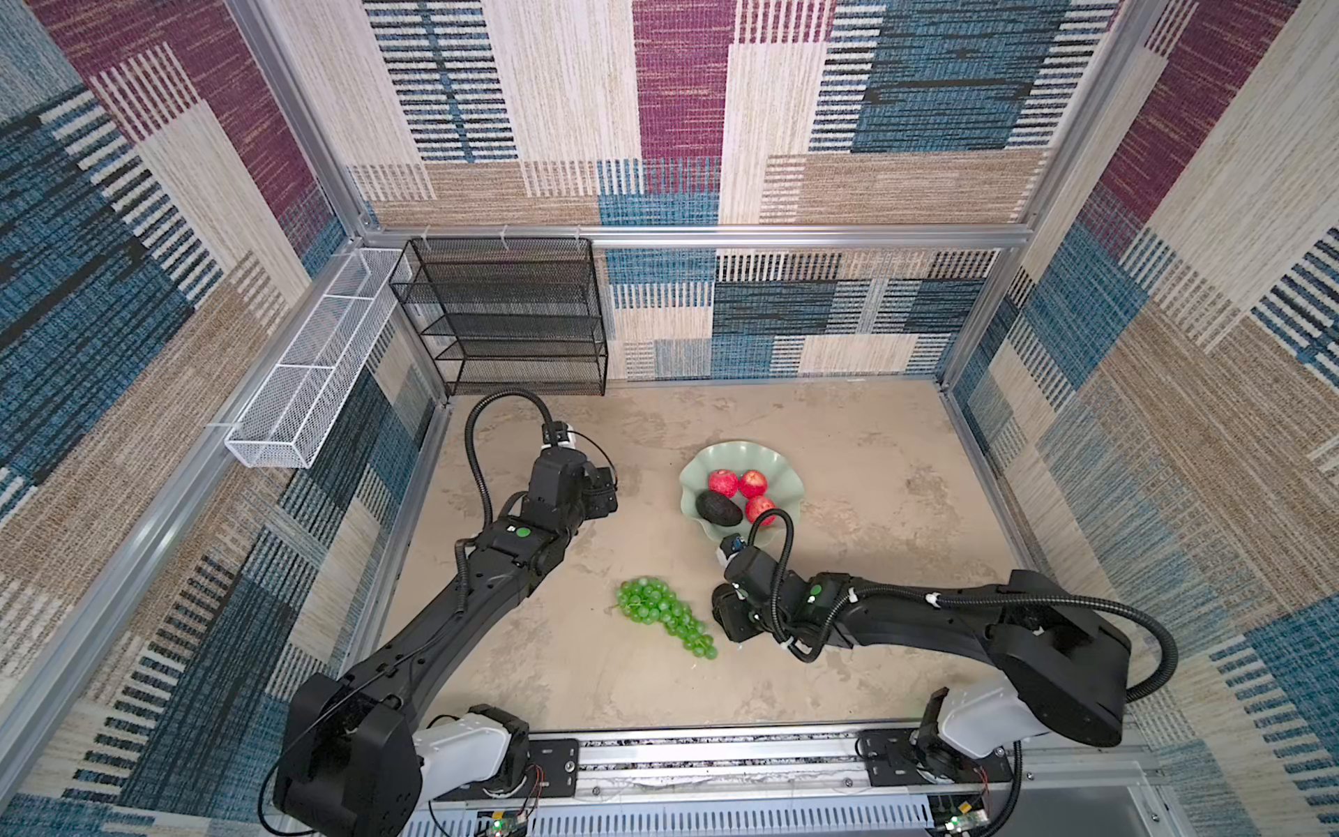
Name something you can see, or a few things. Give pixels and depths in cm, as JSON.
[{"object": "black wire mesh shelf", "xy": [494, 316], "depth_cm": 112.1}, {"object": "white wire mesh basket", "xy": [284, 425], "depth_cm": 71.3}]
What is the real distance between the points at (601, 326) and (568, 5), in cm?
52.5
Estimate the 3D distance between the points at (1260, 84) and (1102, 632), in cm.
64.0
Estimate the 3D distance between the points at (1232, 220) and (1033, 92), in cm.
34.7
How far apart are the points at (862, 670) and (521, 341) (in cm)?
92.4
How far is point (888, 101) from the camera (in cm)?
81.0
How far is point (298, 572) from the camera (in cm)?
80.1
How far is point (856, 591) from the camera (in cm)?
60.3
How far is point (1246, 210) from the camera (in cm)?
60.8
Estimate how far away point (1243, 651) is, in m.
0.627
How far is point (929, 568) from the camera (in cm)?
94.2
